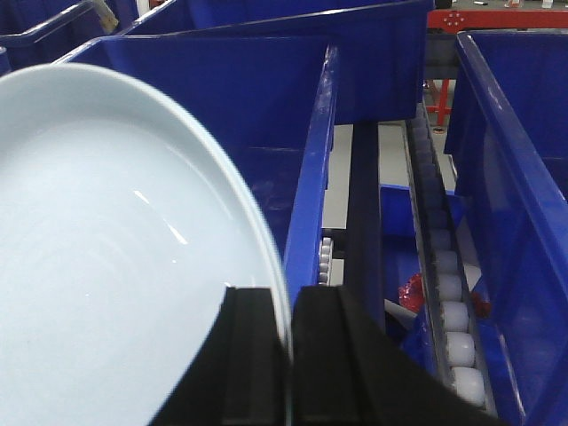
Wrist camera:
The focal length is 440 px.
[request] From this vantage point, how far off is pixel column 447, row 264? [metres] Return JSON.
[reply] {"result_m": 0.482}
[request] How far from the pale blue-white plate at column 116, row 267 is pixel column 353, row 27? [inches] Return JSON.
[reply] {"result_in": 21.0}
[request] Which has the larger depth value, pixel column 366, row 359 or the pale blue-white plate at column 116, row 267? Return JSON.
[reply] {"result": "pale blue-white plate at column 116, row 267"}
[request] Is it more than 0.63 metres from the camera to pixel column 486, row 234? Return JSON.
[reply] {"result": false}
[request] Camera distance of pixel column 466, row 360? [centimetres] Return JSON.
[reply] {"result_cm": 39.0}
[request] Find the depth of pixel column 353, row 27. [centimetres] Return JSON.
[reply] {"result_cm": 60.2}
